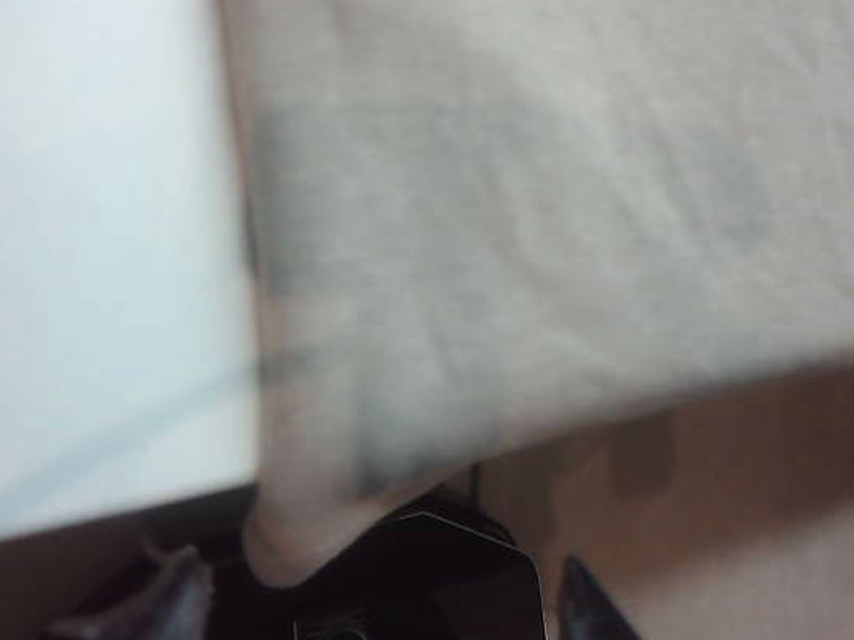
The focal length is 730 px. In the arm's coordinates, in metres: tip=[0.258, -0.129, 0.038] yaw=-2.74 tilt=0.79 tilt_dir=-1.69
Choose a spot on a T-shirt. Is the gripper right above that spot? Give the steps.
T-shirt: pixel (298, 537)
Going straight down, the gripper lands at: (333, 555)
Error right in the picture ~ -0.006 m
Error up in the picture ~ 0.002 m
Picture right, in the arm's axes = (cos(yaw), sin(yaw)) = (cos(-2.74), sin(-2.74)) = (-0.920, -0.391)
Picture up, in the arm's axes = (-sin(yaw), cos(yaw)) = (0.391, -0.920)
Move = error right * picture right + error up * picture up = -0.006 * (-0.920, -0.391) + 0.002 * (0.391, -0.920) = (0.006, 0.001) m
Target = tip + move = (0.258, -0.129) + (0.006, 0.001) = (0.264, -0.128) m
Distance to move = sqrt(0.006**2 + 0.001**2) = 0.006 m
Lined up (within 0.02 m)? 0.006 < 0.02, so yes
